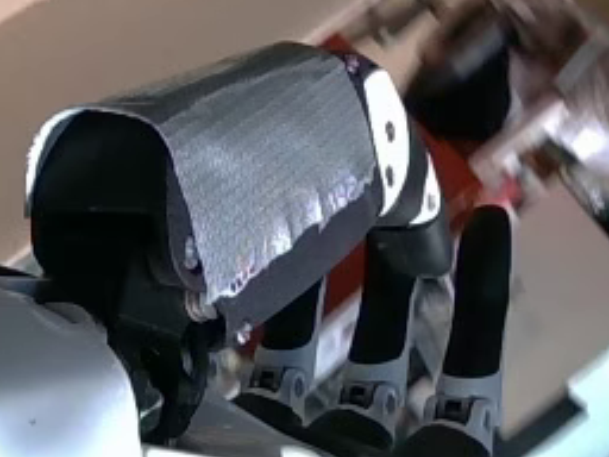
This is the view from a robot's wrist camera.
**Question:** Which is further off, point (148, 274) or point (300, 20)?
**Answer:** point (300, 20)

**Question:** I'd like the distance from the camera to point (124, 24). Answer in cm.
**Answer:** 44.1

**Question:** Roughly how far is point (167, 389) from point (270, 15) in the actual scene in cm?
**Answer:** 35.1

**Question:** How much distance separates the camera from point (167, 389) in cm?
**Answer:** 11.9

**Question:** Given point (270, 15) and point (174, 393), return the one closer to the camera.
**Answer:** point (174, 393)

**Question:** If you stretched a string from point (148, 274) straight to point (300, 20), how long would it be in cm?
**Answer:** 34.8

